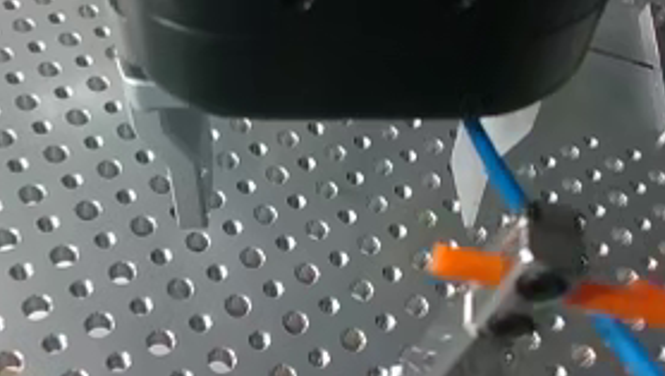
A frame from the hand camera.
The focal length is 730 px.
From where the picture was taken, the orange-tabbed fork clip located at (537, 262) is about 0.064 m away.
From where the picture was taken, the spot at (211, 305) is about 0.239 m away.
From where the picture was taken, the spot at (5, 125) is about 0.264 m away.
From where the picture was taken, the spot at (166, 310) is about 0.233 m away.
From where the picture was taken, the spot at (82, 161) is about 0.262 m away.
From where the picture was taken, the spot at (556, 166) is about 0.318 m away.
